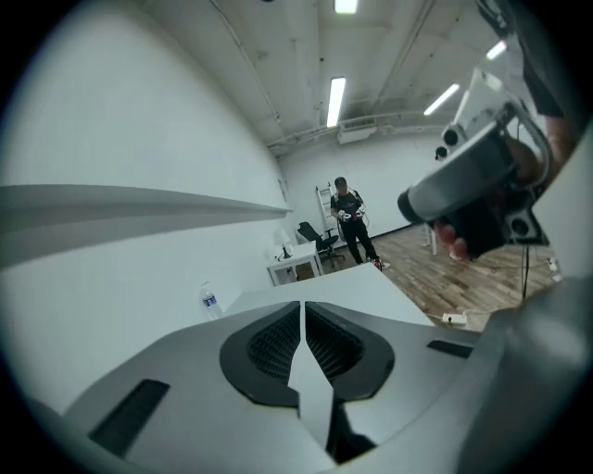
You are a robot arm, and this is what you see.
Question: Need depth of the surface at (371, 126) from the camera.
[1] 5.33 meters
[2] 1.43 meters
[3] 2.76 meters
Answer: 3

Question: distance from camera to the surface at (322, 175)?
[1] 3.80 meters
[2] 0.87 meters
[3] 1.82 meters
Answer: 1

Question: Depth estimate for the surface at (311, 112), please.
[1] 11.12 meters
[2] 2.36 meters
[3] 1.09 meters
[4] 5.13 meters
Answer: 2

